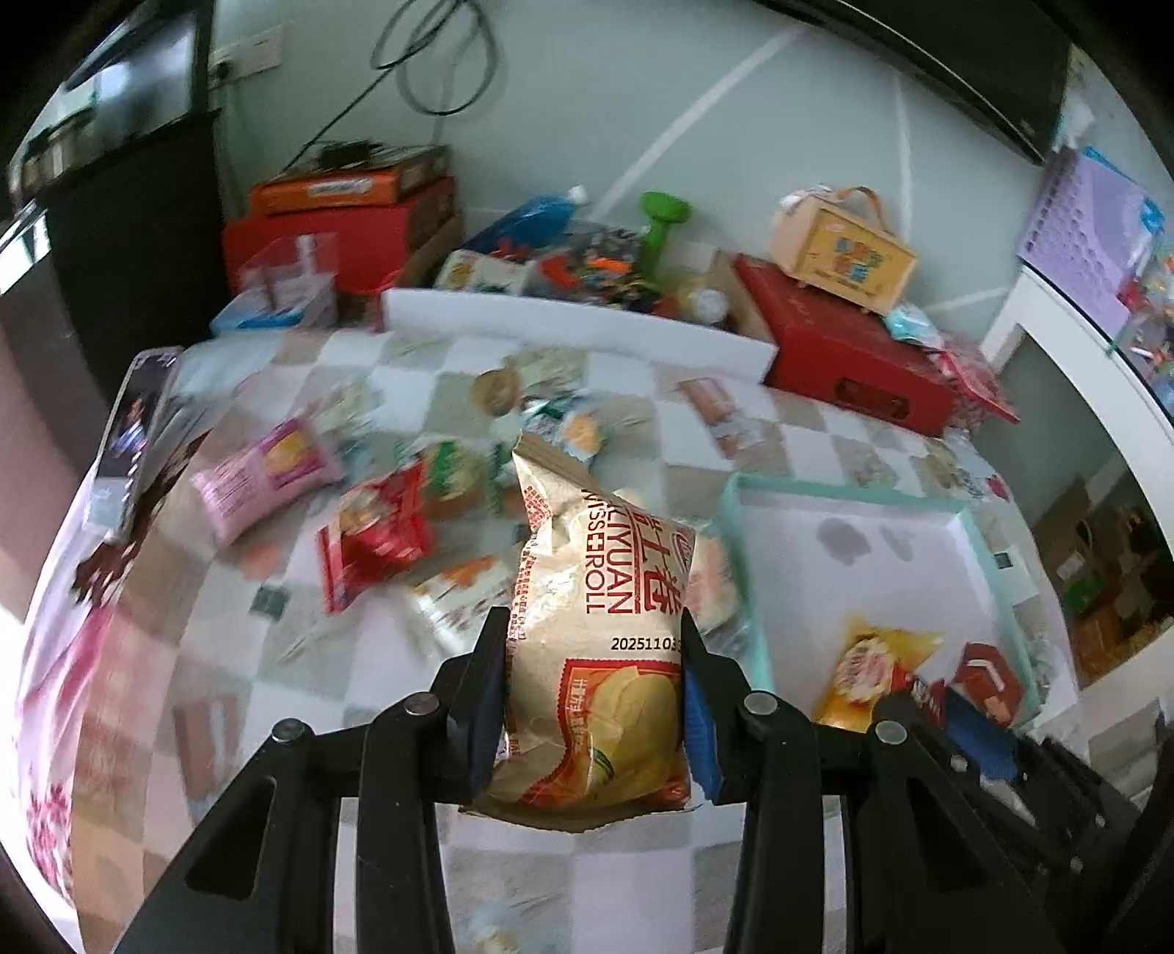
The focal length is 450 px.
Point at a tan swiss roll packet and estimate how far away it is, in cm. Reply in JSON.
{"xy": [588, 753], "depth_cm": 8.6}
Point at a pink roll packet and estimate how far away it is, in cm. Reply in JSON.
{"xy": [291, 461], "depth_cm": 24.6}
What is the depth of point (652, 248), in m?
0.579
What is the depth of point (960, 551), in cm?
33.6
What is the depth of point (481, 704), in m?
0.079
